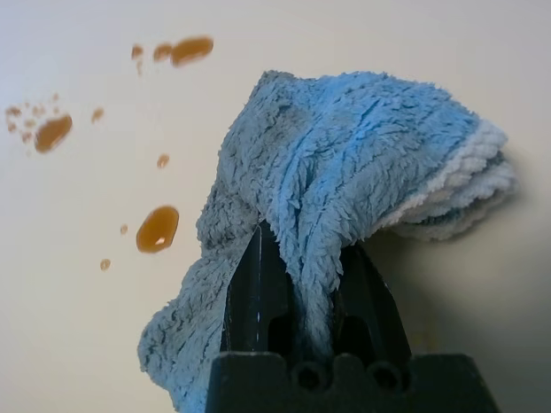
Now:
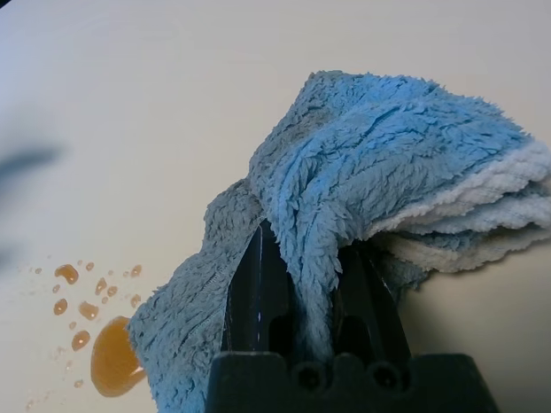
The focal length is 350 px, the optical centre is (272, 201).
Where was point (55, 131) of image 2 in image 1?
out of view
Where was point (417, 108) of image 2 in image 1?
moved
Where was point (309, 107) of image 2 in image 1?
moved
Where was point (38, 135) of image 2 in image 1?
out of view
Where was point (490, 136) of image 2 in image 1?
moved
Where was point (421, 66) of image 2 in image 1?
out of view
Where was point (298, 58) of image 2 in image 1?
out of view
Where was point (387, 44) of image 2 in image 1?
out of view
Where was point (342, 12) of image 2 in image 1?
out of view
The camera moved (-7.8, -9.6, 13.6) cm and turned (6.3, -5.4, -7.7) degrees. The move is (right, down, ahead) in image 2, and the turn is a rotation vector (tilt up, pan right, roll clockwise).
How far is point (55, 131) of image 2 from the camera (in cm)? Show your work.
Match in image 1: out of view, so can't triangulate
Depth by eye: about 29.6 cm
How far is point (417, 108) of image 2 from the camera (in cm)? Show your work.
Match in image 1: it moved, so can't triangulate
Depth by eye: about 9.8 cm
